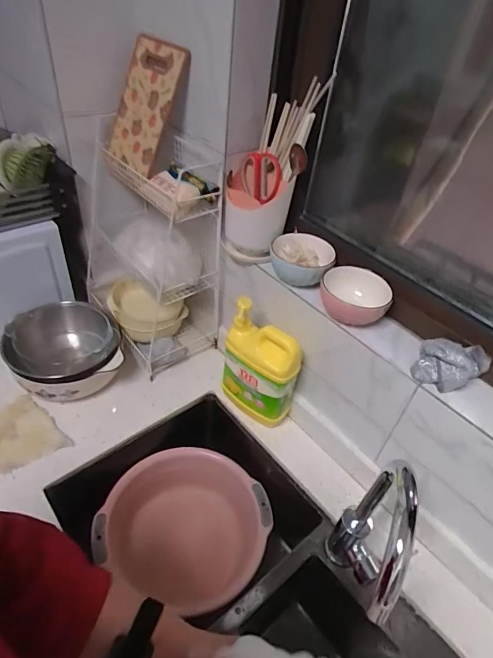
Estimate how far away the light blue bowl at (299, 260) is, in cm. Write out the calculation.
Edges: (270, 260), (335, 260)
Real size ≈ 11.8 cm
Apparent size = 335 − 270 = 65 px
Focal length ≈ 420 px
Distance from the camera = focal length × real size / apparent size = 420 × 11.8 / 65 = 76.2 cm
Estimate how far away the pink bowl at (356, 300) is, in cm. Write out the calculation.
Edges: (320, 296), (392, 296)
Real size ≈ 11.9 cm
Apparent size = 392 − 320 = 72 px
Distance from the camera = focal length × real size / apparent size = 420 × 11.9 / 72 = 69.4 cm
